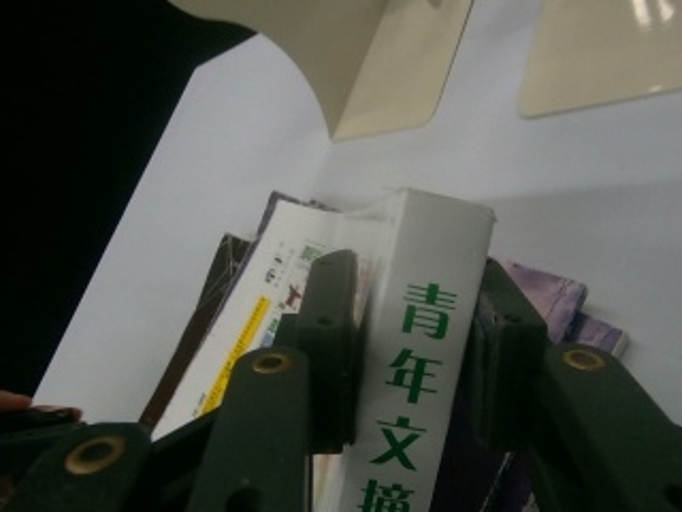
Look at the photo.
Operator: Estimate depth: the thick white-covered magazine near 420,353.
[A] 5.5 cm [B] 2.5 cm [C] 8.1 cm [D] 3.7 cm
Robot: C
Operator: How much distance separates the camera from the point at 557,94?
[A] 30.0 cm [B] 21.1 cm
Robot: B
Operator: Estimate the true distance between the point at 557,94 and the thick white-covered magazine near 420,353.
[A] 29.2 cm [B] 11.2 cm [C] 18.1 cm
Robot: C
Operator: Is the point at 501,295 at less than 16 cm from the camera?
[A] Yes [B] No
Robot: A
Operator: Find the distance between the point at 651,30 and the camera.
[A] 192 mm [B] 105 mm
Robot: A
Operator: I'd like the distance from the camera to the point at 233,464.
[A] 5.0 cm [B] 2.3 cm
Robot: A
